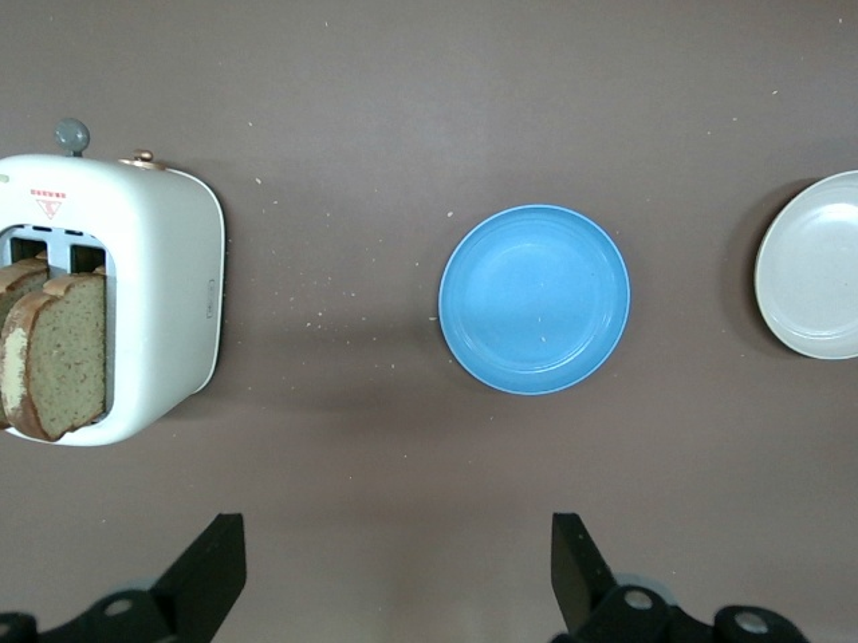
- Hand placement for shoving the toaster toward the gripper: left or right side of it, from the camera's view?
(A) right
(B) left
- B
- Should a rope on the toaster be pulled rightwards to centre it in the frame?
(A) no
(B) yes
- B
